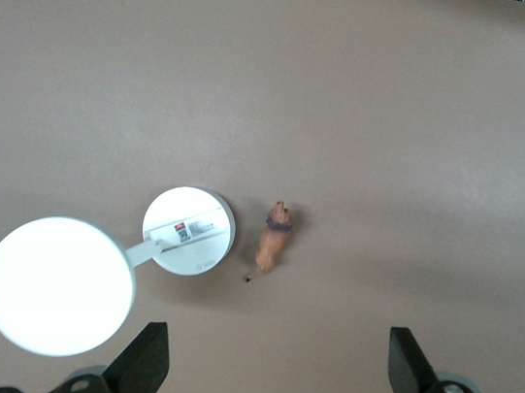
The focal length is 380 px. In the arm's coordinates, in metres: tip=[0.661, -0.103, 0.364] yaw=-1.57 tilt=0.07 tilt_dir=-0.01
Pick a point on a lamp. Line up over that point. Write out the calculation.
Lamp: pixel (188, 233)
Going straight down, the gripper lands at: (296, 244)
Error right in the image ≈ -0.144 m
Error up in the image ≈ 0.020 m
Image right, in the arm's axes = (cos(yaw), sin(yaw)) = (cos(-1.57), sin(-1.57)) = (0.001, -1.000)
Image up, in the arm's axes = (-sin(yaw), cos(yaw)) = (1.000, 0.001)
Move = error right · image right + error up · image up = -0.144 · (0.001, -1.000) + 0.020 · (1.000, 0.001) = (0.020, 0.144) m
New position = tip + move = (0.661, -0.103) + (0.020, 0.144) = (0.681, 0.041) m
Distance to move = √(0.020² + 0.144²) = 0.145 m
Lined up before moving (within 0.02 m)? 0.145 ≥ 0.02, so no
